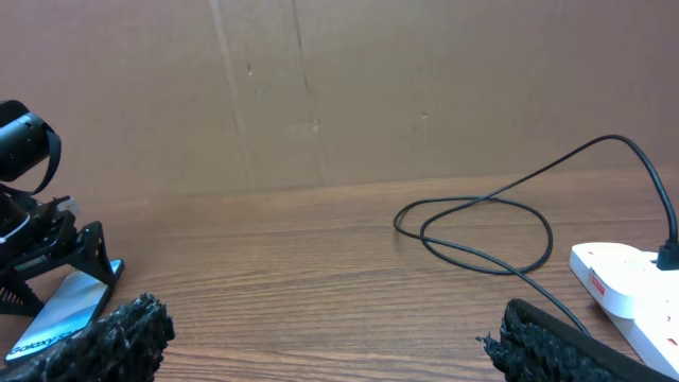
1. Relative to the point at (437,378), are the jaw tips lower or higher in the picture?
Higher
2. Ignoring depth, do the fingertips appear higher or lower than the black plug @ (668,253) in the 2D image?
Lower
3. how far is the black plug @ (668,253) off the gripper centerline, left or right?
Right 10.2 inches
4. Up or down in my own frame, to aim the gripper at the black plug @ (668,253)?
Down
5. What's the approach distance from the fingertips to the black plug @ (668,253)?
About 6.0 inches
